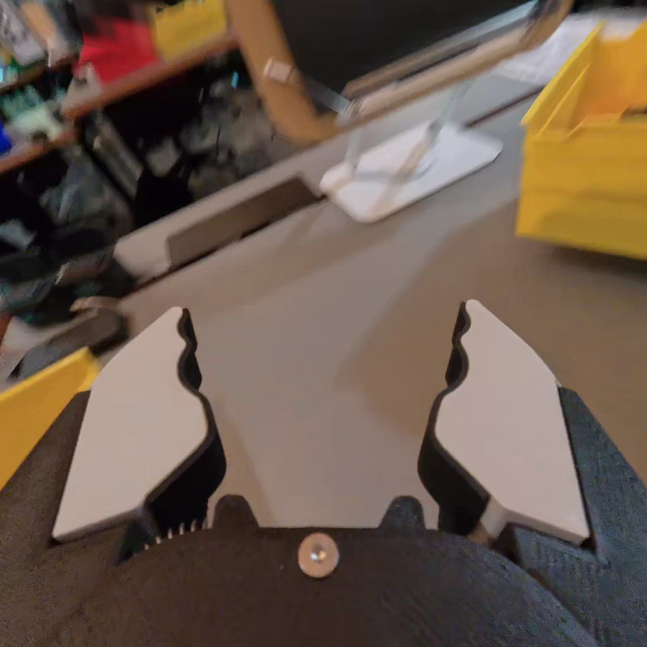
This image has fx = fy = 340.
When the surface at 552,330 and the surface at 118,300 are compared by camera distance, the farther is the surface at 118,300.
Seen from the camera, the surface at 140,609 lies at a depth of 1.7 in.
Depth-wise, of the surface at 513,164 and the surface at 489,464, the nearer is the surface at 489,464.
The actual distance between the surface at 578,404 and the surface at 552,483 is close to 1.1 in.
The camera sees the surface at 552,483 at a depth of 2.5 in.
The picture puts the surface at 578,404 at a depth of 3.1 in.
